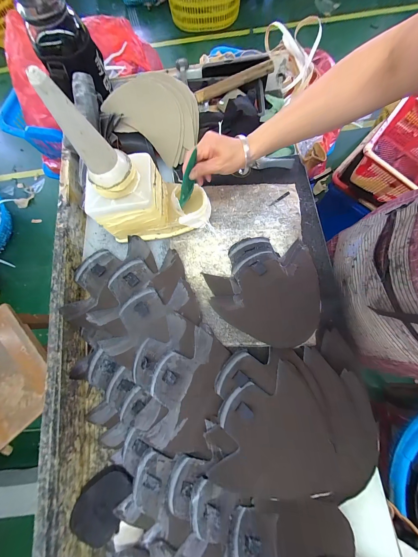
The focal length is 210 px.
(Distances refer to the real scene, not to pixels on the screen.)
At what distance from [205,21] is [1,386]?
2.822 metres

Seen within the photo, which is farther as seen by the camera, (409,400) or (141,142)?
(409,400)

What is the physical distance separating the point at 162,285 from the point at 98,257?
0.154 meters

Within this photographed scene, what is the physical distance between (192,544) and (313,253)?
1.779ft

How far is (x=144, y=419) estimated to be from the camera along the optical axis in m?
0.368

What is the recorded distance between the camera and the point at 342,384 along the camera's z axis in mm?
344

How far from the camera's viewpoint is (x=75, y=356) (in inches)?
15.91

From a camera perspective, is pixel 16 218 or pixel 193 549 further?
pixel 16 218

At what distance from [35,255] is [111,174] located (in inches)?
57.58

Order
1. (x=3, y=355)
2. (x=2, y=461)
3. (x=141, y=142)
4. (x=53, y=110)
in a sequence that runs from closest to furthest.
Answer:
(x=53, y=110) < (x=141, y=142) < (x=3, y=355) < (x=2, y=461)

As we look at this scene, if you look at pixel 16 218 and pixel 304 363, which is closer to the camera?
pixel 304 363

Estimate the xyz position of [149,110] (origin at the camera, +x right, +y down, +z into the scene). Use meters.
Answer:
(-0.123, -0.346, 0.428)

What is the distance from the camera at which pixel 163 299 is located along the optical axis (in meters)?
0.407

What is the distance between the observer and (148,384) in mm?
382

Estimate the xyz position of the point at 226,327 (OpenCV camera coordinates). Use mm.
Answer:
(34, 93, 395)

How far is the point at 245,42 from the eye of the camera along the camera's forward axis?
6.023 feet

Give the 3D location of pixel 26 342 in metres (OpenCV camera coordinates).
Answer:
(-0.605, 0.213, 0.689)

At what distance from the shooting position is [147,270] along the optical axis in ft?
1.418

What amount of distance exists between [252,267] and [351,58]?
12.34 inches

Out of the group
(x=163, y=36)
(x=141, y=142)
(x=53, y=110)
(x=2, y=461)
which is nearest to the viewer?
(x=53, y=110)

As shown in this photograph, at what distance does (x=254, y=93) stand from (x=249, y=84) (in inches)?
0.90

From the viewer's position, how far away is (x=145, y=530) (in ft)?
1.144

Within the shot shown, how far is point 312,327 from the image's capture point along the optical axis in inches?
15.08
